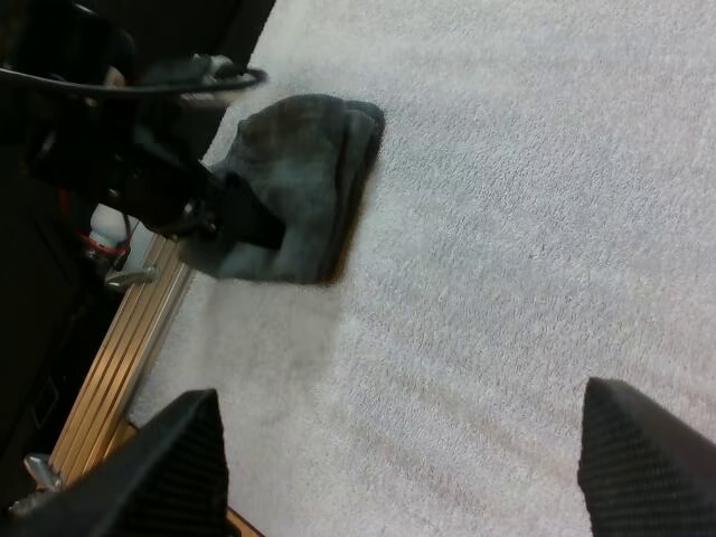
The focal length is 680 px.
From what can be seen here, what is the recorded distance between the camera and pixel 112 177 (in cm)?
45.7

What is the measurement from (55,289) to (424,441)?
0.554m

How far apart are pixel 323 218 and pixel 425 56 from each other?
0.179 m

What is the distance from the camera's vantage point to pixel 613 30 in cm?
49.2

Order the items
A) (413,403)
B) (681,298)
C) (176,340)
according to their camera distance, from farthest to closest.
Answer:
(176,340) > (413,403) > (681,298)

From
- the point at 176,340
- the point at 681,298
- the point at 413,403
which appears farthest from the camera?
the point at 176,340

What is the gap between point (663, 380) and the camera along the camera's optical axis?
0.394m

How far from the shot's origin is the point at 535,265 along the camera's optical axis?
1.539 ft

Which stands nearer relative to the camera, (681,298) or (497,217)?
(681,298)

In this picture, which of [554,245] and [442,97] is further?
[442,97]

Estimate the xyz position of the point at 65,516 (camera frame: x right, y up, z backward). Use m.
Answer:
(-0.033, -0.026, -0.075)

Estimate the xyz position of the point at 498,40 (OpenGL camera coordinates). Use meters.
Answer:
(0.107, 0.193, -0.556)

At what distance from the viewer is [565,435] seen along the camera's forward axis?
418 millimetres

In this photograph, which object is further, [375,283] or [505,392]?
[375,283]

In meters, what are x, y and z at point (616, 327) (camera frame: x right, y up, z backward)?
(0.154, -0.030, -0.421)

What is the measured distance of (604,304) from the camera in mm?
430

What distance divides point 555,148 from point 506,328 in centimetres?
13.6

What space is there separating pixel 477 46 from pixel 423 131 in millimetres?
82

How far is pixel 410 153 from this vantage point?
22.70 inches

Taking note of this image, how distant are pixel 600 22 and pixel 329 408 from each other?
35.5 centimetres

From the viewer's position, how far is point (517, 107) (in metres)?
0.522

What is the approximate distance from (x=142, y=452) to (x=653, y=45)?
0.477m

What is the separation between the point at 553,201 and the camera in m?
0.477
